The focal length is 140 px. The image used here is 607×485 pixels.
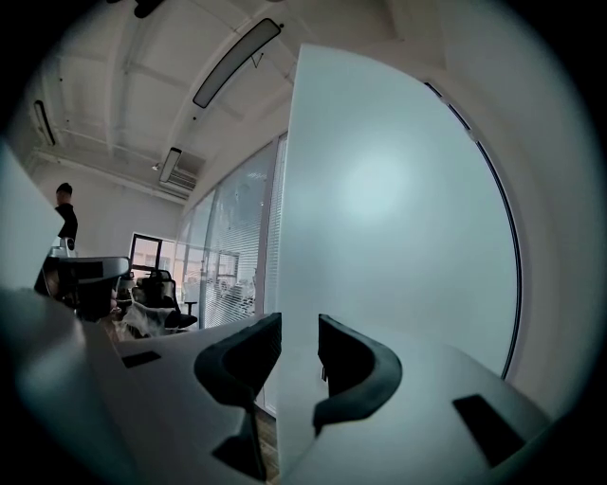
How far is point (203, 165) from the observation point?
2.923 m

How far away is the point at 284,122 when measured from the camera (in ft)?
3.897

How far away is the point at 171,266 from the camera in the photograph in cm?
297.3

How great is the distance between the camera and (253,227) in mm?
1093

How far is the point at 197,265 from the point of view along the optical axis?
5.693 ft

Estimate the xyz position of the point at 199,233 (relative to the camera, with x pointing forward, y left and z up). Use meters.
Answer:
(1.909, 1.570, 0.146)

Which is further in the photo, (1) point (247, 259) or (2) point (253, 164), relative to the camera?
(2) point (253, 164)

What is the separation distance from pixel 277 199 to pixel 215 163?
7.206ft

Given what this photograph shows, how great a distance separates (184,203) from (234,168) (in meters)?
2.860

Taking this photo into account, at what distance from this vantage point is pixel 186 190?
115.55 inches

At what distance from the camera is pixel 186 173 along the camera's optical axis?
2.666 metres

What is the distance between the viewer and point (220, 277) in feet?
4.225

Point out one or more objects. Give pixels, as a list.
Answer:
- door (399, 208)

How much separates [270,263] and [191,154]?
3.657 meters

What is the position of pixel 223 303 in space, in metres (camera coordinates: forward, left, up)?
(1.194, 0.748, -0.573)

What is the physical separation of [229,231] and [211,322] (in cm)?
101.7

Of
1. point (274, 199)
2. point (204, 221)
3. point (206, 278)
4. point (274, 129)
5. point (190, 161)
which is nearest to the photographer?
point (274, 199)

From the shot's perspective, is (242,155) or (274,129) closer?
(274,129)
